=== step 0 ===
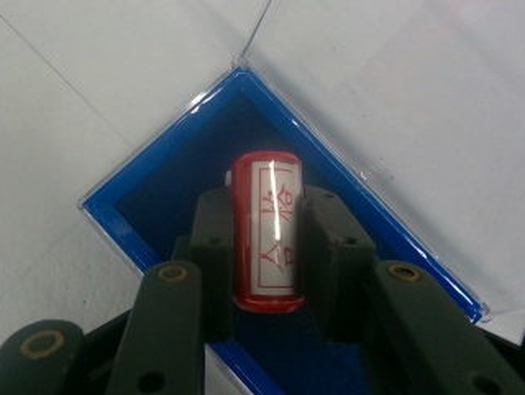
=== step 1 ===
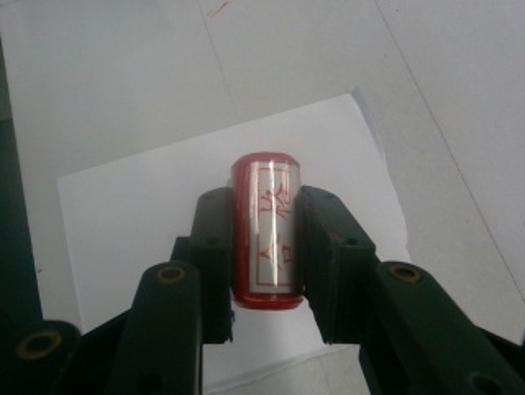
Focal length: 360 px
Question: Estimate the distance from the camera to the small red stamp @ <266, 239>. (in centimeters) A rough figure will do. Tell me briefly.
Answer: The small red stamp @ <266, 239> sits about 9 cm away.

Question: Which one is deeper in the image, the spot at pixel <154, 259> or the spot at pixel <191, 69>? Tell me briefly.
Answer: The spot at pixel <191, 69> is further.

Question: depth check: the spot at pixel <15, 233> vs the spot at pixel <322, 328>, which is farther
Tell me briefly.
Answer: The spot at pixel <15, 233> lies farther out.

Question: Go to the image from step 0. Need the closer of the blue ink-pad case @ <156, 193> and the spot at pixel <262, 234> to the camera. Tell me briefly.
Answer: The spot at pixel <262, 234> is closest.

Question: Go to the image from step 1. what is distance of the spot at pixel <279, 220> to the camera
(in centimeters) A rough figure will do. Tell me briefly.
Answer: Roughly 10 cm.

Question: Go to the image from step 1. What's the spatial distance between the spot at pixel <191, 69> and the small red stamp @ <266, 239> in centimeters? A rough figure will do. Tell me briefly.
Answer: About 12 cm apart.

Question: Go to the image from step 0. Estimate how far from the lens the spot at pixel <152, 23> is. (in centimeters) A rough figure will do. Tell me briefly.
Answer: 16 cm.

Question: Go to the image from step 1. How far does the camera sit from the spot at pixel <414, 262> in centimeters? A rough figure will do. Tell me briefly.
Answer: About 16 cm from the camera.

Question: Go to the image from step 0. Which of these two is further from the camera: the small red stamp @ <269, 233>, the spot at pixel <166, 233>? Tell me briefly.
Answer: The spot at pixel <166, 233> is deeper.

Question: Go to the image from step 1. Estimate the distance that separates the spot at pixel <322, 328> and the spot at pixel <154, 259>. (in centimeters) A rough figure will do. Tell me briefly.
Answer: Roughly 9 cm.

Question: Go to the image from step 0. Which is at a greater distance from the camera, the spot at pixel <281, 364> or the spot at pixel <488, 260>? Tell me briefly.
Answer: The spot at pixel <488, 260> lies farther out.

